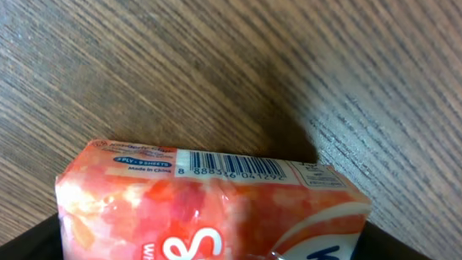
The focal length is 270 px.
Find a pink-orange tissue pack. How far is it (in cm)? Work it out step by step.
Pixel: (209, 202)
Endpoints: (57, 200), (369, 200)
Apparent size = 369 - 57 = 312 px
Actual size ≈ 7.3 cm
Depth = focal length · actual size / apparent size = 270 · 7.3 / 312 = 6.3 cm
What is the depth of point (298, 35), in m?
0.074
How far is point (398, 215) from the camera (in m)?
0.098
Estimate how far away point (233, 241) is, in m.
0.059
